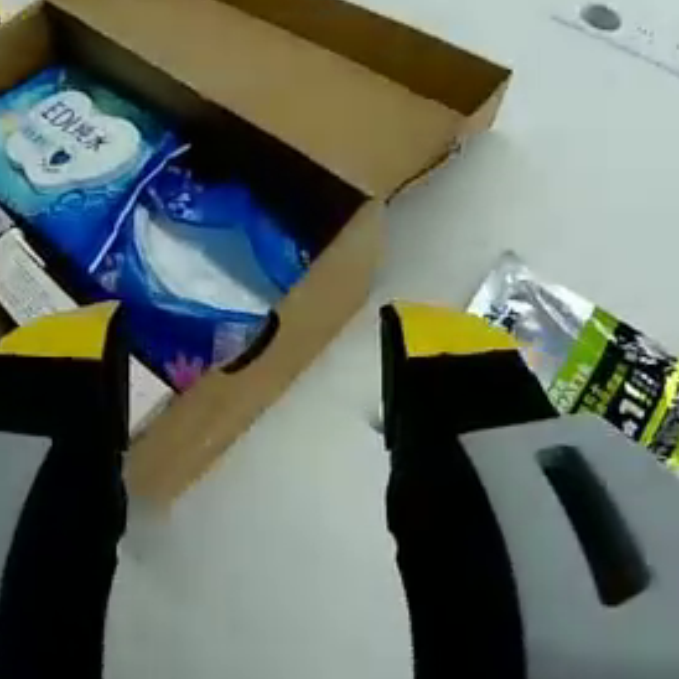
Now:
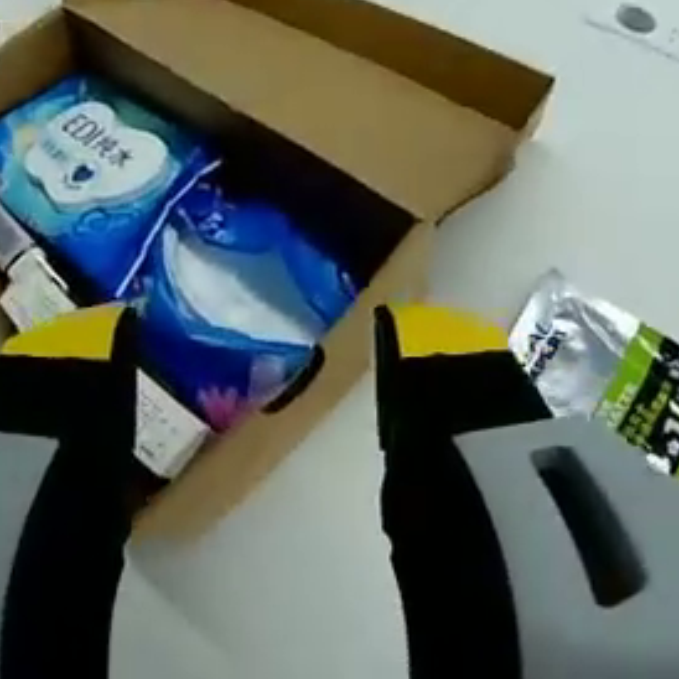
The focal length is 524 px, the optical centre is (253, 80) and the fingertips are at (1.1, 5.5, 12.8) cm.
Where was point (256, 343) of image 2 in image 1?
[218, 312]
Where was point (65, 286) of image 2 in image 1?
[42, 262]
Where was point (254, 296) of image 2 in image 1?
[218, 270]
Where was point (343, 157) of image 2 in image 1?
[304, 142]
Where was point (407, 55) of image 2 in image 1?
[368, 48]
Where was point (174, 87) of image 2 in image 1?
[148, 77]
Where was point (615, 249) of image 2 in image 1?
[573, 235]
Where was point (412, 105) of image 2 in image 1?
[372, 94]
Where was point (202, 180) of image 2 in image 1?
[172, 163]
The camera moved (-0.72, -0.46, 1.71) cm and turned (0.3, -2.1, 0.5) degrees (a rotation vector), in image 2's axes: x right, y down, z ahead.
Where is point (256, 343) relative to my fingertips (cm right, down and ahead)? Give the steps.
Same point in image 1: (218, 312)
Lens distortion: too large to triangulate
Depth ≈ 18.5 cm
Right of the camera ≈ 0.1 cm
Down from the camera ≈ 10.2 cm
From the fingertips = (right, down, depth) − fingertips = (0.1, 10.2, 18.5) − (1.1, 5.5, 12.8) = (-1.0, 4.7, 5.7) cm
If I closed now, would that point be between the fingertips? no
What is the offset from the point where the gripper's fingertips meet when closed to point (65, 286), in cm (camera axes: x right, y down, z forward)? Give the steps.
Same point in image 1: (42, 262)
Lens distortion: large, but it has little effect on this depth
With the camera's turn undone = (42, 262) rotated by (-0.3, 2.1, -0.5) degrees = (65, 264)
Disparity in y = 264 − 286 = -22 px
Pixels from centre = 264 − 80 = 184 px
Depth = (focal length × move down − pixels from centre × move ahead) / disparity = (524 × (-0.46) − 184 × 1.71) / (-22) = (-241.04 − 314.64) / (-22) = -555.68 / (-22) = 25.3 cm
Right of the camera ≈ -10.1 cm
Down from the camera ≈ 11.1 cm
From the fingertips = (right, down, depth) − fingertips = (-10.1, 11.1, 25.3) − (1.1, 5.5, 12.8) = (-11.2, 5.6, 12.5) cm
If I closed now, would that point be between the fingertips? no
